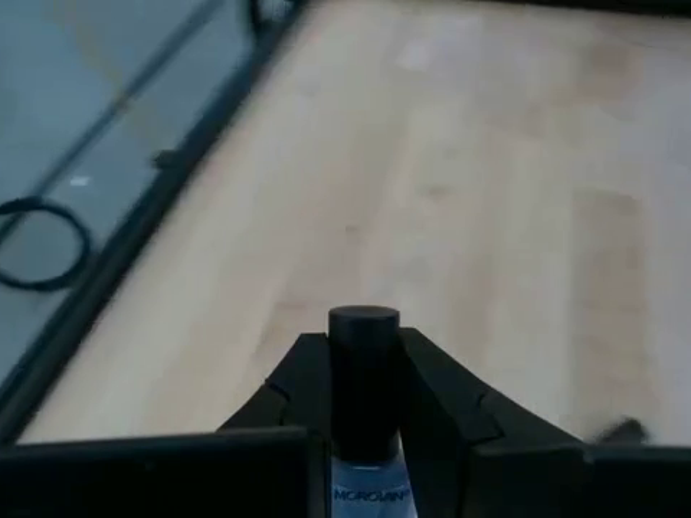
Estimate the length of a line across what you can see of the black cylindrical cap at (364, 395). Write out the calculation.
Real size ≈ 3.0 cm
Edges: (364, 307), (364, 462)
Apparent size = 462 − 307 = 155 px
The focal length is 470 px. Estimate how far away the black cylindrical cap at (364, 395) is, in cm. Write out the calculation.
Distance from the camera = focal length × real size / apparent size = 470 × 3.0 / 155 = 9.1 cm
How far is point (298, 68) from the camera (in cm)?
47.6
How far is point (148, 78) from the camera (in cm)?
202.4
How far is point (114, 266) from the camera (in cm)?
32.7
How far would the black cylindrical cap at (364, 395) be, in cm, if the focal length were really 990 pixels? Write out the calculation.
Distance from the camera = focal length × real size / apparent size = 990 × 3.0 / 155 = 19.2 cm
